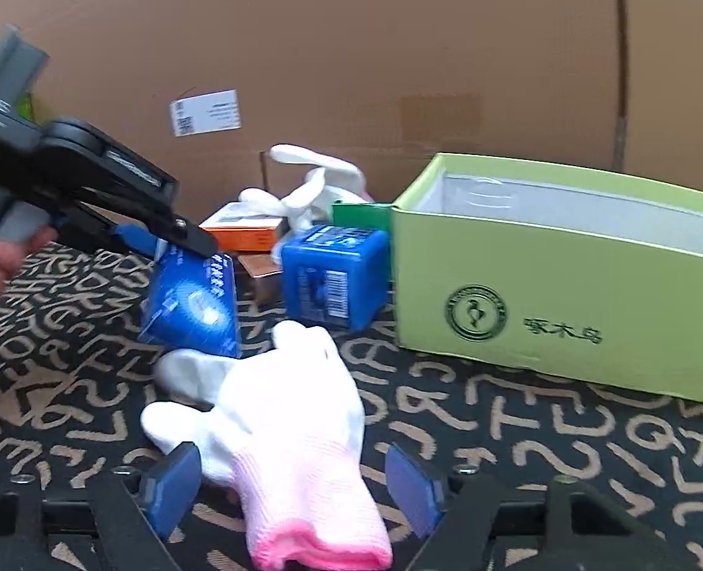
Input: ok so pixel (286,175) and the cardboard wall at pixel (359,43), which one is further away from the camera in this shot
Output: pixel (286,175)
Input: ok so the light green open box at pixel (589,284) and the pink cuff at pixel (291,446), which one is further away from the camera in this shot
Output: the light green open box
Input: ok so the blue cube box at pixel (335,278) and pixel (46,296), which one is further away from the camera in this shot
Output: pixel (46,296)
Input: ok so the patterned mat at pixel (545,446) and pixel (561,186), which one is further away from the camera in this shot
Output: pixel (561,186)
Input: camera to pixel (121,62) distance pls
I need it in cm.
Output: 42.4 cm
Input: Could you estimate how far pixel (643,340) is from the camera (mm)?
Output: 213 mm
